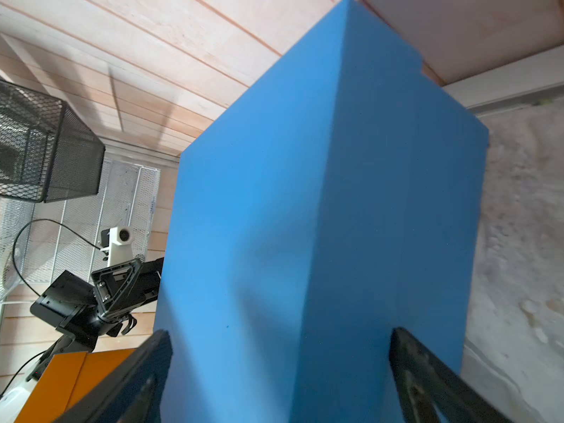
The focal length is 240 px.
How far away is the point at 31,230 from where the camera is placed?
528 mm

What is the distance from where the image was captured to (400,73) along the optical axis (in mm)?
90

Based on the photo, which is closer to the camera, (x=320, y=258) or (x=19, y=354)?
(x=320, y=258)

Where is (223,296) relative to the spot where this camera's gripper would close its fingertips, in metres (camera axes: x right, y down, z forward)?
(-0.030, -0.009, 0.026)

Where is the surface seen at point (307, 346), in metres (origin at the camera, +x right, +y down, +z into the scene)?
(0.008, 0.039, 0.074)

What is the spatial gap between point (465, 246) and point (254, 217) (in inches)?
4.49

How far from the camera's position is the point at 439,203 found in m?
0.112

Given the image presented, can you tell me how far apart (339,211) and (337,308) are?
3.0cm

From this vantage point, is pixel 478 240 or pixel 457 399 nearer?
pixel 457 399

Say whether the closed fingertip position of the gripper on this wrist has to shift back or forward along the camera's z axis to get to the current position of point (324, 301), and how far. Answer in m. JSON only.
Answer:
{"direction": "back", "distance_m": 0.019}

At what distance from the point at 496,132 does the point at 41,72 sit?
0.507 m

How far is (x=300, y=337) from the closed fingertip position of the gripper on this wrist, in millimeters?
27

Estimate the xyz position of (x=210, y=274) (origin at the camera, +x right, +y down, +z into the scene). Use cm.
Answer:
(-4.3, 3.5, 14.3)

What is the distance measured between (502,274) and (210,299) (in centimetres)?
15.5

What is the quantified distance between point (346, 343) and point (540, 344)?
0.327 ft

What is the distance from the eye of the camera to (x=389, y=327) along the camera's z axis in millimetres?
92

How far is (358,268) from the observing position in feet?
0.273

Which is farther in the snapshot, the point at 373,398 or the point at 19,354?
the point at 19,354

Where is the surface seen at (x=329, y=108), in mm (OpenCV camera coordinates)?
(16, -32, 77)

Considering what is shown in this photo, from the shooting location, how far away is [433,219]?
0.109m

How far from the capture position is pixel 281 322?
0.268 ft

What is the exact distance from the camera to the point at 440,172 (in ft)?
0.364

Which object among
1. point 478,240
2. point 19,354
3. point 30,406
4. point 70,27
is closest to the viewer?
point 478,240

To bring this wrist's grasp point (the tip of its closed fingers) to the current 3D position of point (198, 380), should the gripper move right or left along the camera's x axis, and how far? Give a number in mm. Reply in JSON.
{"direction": "left", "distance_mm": 46}

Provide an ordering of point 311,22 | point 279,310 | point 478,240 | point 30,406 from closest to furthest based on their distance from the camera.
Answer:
1. point 279,310
2. point 478,240
3. point 311,22
4. point 30,406

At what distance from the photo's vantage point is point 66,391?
0.279m

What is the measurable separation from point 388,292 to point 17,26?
1.283 ft
